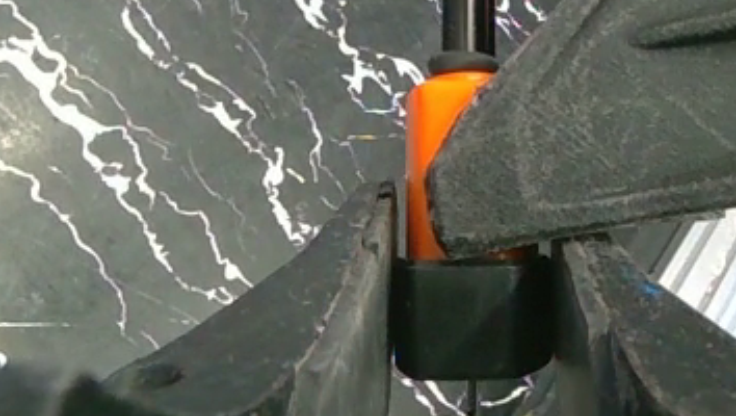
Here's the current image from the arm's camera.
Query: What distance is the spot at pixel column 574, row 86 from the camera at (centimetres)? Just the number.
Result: 11.4
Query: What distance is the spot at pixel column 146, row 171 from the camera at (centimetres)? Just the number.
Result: 45.1
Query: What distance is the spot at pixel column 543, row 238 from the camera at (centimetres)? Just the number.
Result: 11.8
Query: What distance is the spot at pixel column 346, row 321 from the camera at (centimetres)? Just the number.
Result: 9.4
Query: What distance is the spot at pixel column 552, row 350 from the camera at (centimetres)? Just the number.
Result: 12.7
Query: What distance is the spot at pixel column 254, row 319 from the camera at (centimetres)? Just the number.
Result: 9.5
